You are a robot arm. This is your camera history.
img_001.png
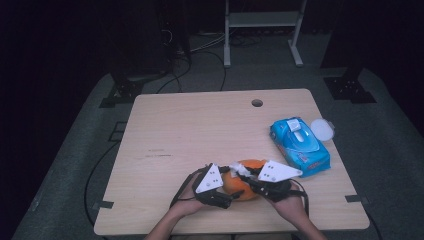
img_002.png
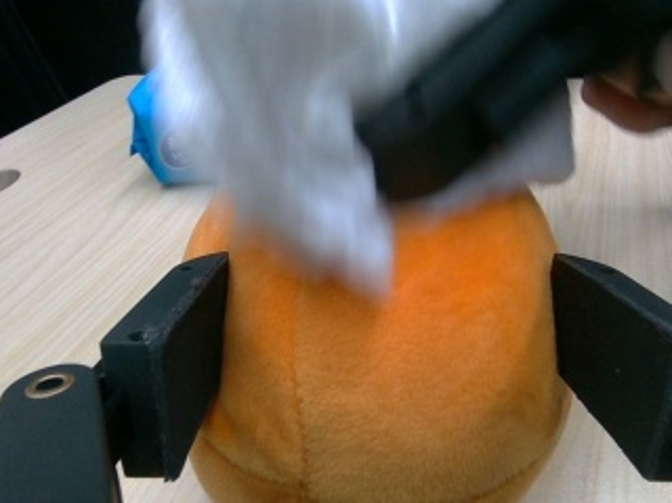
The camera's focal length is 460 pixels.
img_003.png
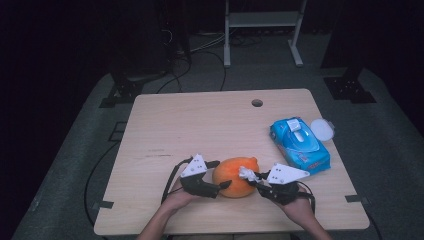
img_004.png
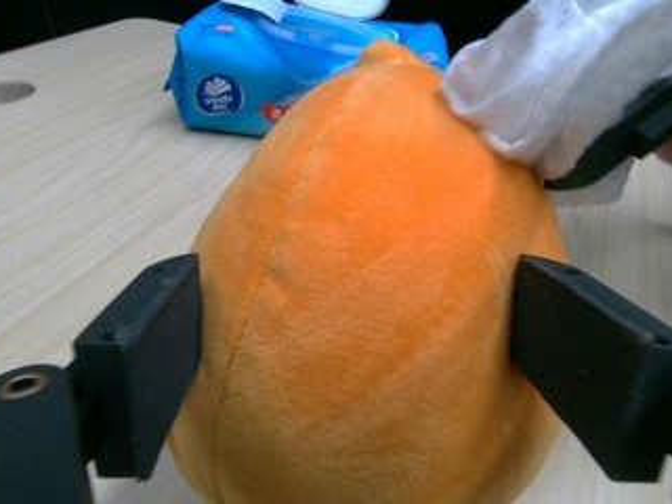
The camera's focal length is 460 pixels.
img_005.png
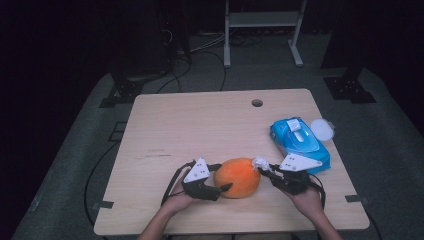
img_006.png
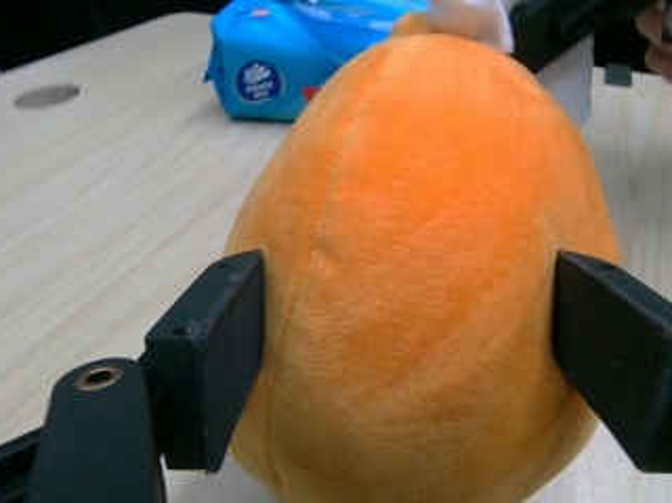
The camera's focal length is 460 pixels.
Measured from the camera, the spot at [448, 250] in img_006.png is 7.6 cm away.
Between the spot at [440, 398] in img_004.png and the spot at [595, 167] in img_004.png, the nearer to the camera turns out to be the spot at [440, 398] in img_004.png.
